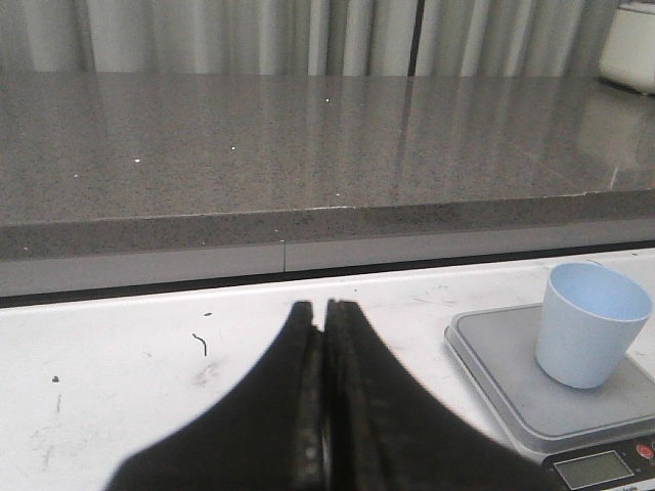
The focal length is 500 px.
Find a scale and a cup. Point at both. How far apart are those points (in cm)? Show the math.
Scale: at (532, 389), depth: about 41.0 cm
Cup: at (588, 322), depth: about 37.0 cm
Offset in the image plane: about 6.7 cm
Depth offset = 41.0 - 37.0 = 4.0 cm
Straight-line distance = sqrt(offset in the image plane^2 + depth offset^2) = sqrt(6.7^2 + 4.0^2) = 7.8 cm
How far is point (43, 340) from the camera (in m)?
0.48
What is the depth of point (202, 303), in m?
0.54
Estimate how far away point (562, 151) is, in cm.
74.4
